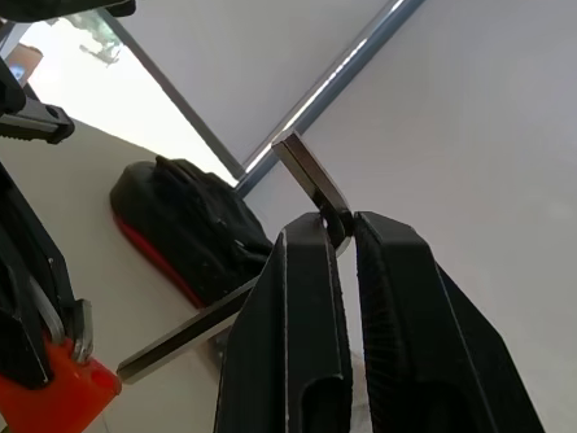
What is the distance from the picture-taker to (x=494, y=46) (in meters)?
0.835

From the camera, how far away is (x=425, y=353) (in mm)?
63

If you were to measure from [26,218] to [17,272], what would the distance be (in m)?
0.023

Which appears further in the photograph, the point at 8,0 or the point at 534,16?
the point at 534,16

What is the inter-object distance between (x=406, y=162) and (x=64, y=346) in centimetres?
77.5

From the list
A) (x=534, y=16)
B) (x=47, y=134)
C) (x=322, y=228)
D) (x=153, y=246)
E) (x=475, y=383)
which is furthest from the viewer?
(x=534, y=16)

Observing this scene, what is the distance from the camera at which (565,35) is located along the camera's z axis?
806 millimetres

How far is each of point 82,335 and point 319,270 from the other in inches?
2.80

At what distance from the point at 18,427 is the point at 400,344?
9.3 centimetres

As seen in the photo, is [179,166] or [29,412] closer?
[29,412]

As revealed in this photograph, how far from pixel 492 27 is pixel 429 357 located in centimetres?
89.9

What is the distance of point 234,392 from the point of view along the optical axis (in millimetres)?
61

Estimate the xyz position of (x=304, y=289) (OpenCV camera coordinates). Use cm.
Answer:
(0.2, 1.0, 7.0)

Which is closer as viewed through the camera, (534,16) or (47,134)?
(47,134)

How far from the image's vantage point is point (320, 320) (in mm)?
65

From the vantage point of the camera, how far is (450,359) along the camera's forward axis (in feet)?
0.208

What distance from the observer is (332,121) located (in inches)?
34.66

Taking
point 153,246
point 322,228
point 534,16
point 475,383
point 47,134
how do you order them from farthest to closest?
point 534,16 > point 153,246 > point 47,134 > point 322,228 > point 475,383

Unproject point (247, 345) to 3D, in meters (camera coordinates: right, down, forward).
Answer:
(-0.005, 0.016, 0.066)

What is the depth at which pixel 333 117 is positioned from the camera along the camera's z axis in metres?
0.880

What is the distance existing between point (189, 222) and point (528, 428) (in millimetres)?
489

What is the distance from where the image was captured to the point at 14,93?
138mm

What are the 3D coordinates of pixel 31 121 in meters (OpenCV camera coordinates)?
(-0.082, -0.031, 0.158)
